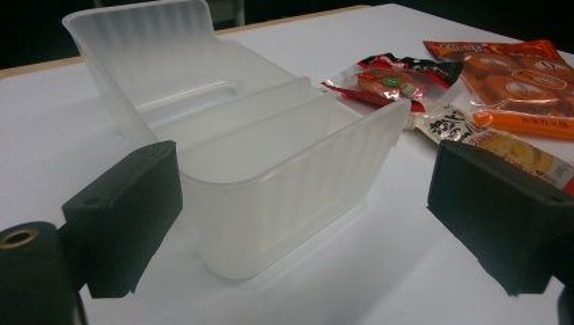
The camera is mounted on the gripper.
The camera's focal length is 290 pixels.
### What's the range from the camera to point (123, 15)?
24.2 cm.

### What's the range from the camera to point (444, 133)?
26.7 cm.

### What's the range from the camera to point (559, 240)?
6.0 cm.

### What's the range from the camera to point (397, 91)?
30.2 cm.

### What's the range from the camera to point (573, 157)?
27.2 cm.

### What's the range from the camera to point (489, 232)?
7.2 cm.

